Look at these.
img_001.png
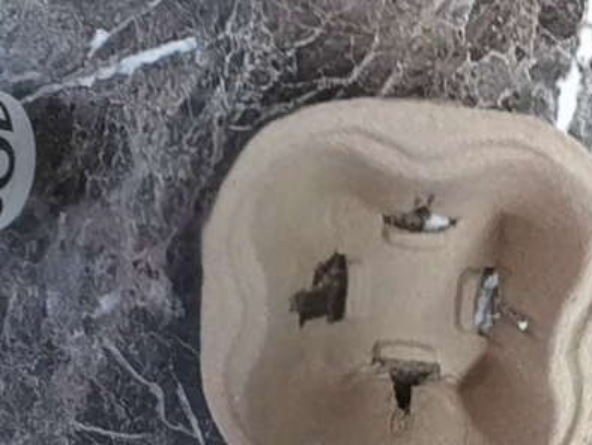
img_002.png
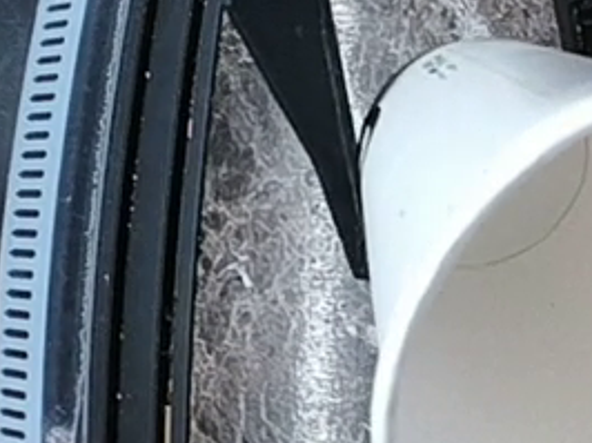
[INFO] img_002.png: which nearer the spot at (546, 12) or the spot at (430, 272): the spot at (430, 272)
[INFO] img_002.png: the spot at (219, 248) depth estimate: 36.5 cm
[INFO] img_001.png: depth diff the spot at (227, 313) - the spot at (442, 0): -2.5 cm
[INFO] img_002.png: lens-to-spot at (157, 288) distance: 37.5 cm
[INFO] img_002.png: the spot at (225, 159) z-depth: 37.0 cm
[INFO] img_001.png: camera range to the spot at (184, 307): 17.6 cm
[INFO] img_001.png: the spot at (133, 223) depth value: 17.9 cm
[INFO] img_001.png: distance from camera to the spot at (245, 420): 12.9 cm
